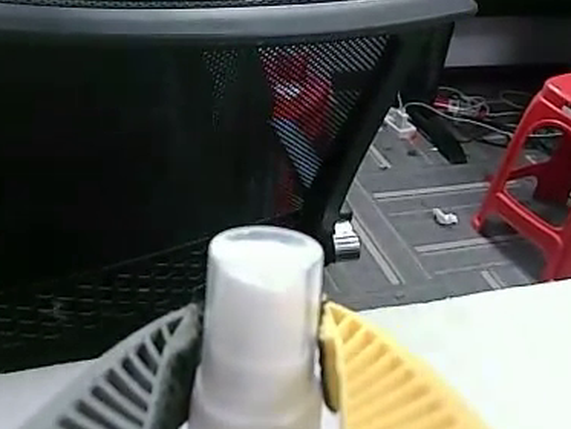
<question>The point at (495,201) or the point at (430,9): which one is farther away from the camera?</question>
<answer>The point at (495,201)</answer>
<question>Depth reading at the point at (464,88)?</question>
<answer>Approximately 215.4 cm</answer>
<question>Which is nearer in depth, the point at (516,411) or the point at (95,160)?</question>
<answer>The point at (516,411)</answer>
<question>What distance is the point at (71,143) from the camera at?</question>
<answer>Approximately 47.7 cm</answer>
